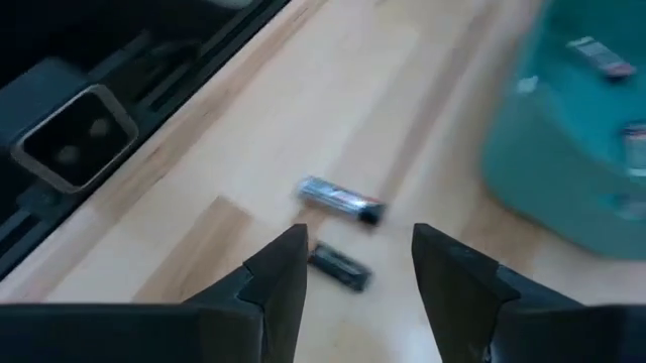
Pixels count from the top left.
The silvery battery @ 321,192 lies at roughly 18.2cm from the camera.
The distance separating the teal bin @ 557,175 from the fingertips is 11.2cm.
Compared with the fingertips, the silvery battery @ 321,192 sits off to the side by 1.4cm to the left.
